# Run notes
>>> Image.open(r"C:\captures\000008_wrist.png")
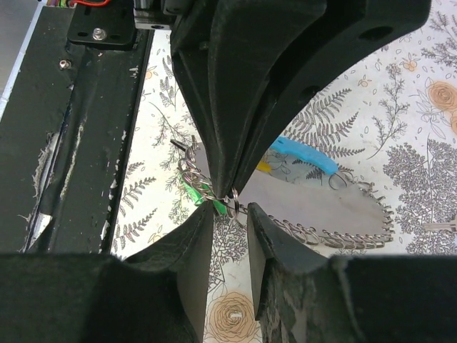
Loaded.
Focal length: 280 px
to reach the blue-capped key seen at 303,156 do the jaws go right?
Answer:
Yes
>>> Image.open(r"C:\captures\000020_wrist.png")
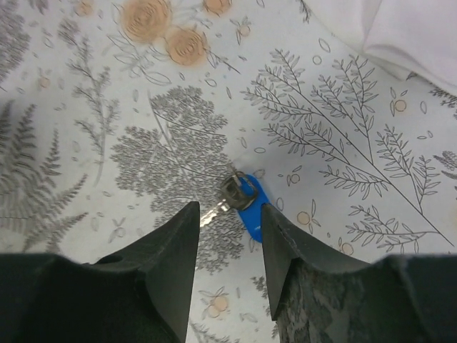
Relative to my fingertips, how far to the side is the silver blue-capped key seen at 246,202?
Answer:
Right by 11 mm
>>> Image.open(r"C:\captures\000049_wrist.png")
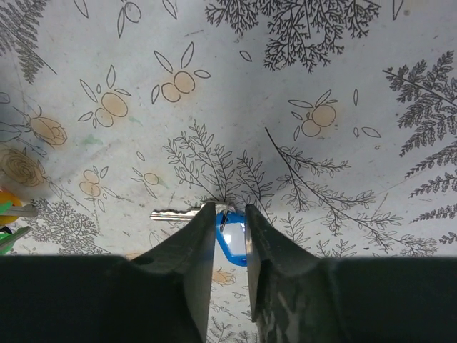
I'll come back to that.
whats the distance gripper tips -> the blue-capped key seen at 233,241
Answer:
28 mm
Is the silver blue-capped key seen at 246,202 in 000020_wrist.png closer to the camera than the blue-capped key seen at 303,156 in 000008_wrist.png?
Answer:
Yes
